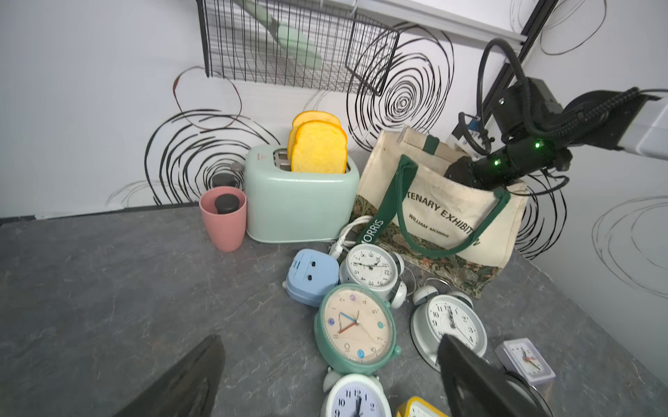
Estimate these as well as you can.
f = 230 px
Q: The canvas bag located at column 462, row 219 is on the left or the right of the end effector?
[a] right [b] left
A: a
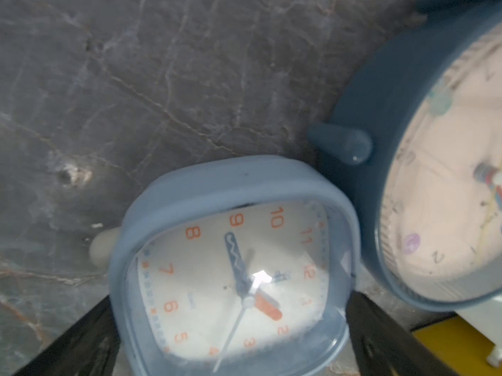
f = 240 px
Q: The blue alarm clock located at column 446, row 141 is on the left or the right of the end effector?
[a] left [b] right
A: b
